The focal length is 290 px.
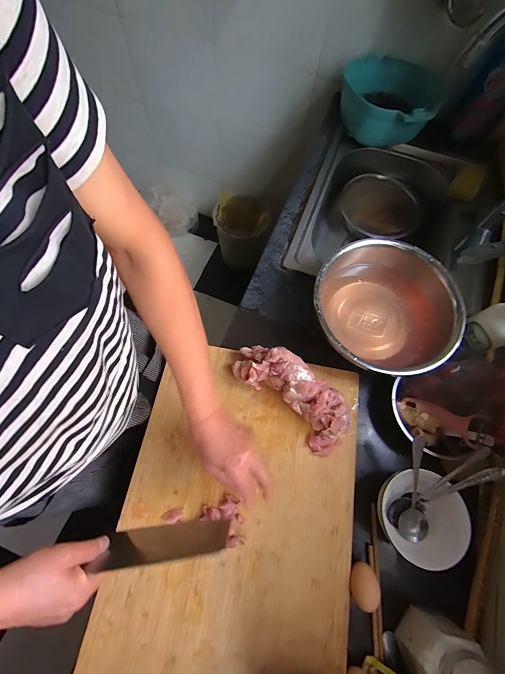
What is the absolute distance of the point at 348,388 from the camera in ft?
1.711

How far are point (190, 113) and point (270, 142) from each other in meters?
0.337

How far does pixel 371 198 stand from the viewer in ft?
2.714

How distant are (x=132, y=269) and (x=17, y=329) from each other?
5.93 inches

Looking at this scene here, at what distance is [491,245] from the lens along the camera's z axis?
1.797 ft

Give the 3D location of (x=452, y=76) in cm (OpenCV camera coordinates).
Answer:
(49.3, -64.2, 71.5)

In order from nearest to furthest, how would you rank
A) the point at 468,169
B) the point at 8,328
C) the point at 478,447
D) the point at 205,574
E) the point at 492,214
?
the point at 8,328 < the point at 205,574 < the point at 478,447 < the point at 492,214 < the point at 468,169

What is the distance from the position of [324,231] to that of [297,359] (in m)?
0.572

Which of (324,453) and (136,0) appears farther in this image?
(136,0)

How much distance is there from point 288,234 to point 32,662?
1.537 metres

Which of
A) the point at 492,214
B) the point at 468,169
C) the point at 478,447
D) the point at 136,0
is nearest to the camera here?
the point at 478,447

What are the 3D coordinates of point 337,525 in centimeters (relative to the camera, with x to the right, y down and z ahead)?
(12.9, 28.7, 44.1)

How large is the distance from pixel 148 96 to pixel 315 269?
1.076 metres

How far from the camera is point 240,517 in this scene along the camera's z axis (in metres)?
0.439

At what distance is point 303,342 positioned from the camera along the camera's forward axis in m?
0.570

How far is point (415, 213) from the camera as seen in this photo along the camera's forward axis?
0.798 meters

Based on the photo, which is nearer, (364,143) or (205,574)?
(205,574)

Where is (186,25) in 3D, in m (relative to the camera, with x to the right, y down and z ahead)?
(-0.201, -0.950, 0.884)

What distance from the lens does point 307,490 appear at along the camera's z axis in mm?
458

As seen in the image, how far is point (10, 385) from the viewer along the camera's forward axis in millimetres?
179

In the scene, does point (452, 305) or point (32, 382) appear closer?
point (32, 382)

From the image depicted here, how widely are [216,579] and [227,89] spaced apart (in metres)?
1.346

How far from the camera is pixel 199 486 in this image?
460mm
